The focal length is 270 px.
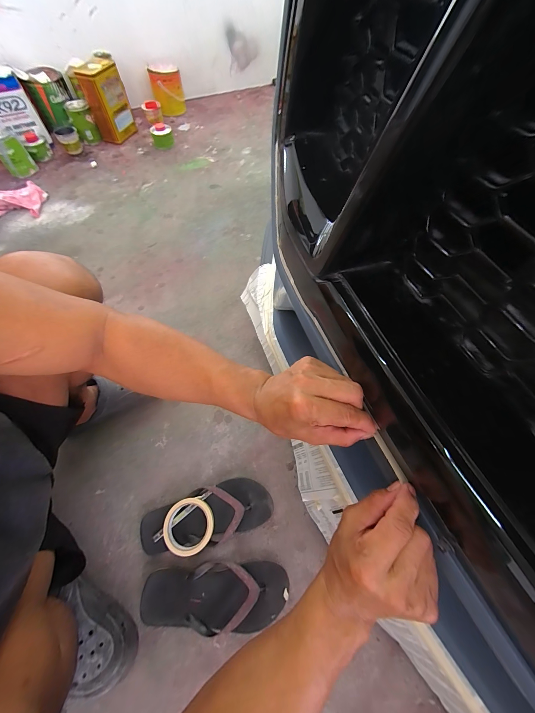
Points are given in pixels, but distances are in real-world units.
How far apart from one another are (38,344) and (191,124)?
161.4 centimetres

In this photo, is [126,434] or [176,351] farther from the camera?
[126,434]

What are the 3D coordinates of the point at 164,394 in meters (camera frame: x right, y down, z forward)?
(-0.121, 0.045, 0.313)

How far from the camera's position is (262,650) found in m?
0.248

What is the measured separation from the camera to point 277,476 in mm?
615

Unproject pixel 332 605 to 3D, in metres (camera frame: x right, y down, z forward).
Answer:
(0.060, 0.231, 0.246)

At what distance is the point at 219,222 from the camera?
101.9 centimetres

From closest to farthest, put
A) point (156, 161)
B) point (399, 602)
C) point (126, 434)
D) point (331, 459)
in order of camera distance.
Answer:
point (399, 602) < point (331, 459) < point (126, 434) < point (156, 161)

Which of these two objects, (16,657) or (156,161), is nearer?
(16,657)

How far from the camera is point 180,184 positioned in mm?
1097

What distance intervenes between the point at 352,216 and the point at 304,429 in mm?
194

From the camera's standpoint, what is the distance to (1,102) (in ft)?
3.517

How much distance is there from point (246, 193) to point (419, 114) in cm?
114.4

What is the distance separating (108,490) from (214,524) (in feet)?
0.844

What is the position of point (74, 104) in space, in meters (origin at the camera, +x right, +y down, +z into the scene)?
(-0.849, -1.109, 1.171)

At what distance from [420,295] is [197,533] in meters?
0.592

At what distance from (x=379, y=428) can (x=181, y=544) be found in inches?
19.88

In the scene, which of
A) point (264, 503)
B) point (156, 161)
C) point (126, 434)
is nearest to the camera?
point (264, 503)

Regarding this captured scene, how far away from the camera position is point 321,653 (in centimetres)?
23.2

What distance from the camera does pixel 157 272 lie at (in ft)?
2.958

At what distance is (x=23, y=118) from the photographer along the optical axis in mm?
1126

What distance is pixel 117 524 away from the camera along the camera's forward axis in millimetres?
569
